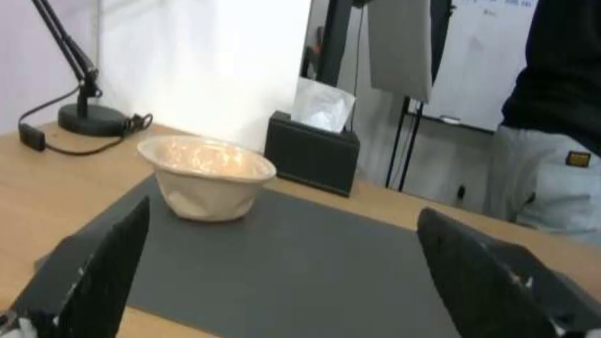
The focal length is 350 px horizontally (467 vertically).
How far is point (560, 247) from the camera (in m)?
0.81
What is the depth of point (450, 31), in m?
2.42
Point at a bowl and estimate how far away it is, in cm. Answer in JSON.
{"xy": [207, 185], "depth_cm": 48.3}
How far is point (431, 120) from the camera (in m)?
2.61
